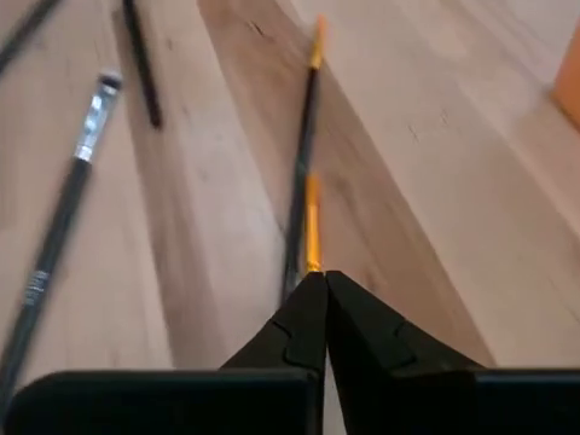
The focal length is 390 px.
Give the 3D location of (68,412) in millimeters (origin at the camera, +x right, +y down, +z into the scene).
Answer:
(-20, 18, 35)

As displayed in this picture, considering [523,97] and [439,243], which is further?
[523,97]

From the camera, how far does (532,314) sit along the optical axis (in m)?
0.112

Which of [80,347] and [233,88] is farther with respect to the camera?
[233,88]

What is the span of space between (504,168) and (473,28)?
0.244ft

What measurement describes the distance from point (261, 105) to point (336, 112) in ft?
0.102

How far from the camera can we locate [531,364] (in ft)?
0.348

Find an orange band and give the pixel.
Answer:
(311, 224)

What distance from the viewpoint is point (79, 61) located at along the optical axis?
188 millimetres

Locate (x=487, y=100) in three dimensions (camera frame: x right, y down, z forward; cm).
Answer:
(7.7, -4.5, 15.0)

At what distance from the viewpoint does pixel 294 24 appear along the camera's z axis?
0.602 ft

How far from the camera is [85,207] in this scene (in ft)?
0.483

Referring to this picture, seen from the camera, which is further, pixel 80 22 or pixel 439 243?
pixel 80 22

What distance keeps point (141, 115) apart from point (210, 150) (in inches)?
1.53

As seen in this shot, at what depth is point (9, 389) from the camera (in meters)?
0.117

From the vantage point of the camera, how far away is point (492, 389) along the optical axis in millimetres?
34

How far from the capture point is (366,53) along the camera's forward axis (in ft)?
0.555

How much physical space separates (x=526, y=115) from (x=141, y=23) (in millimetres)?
181
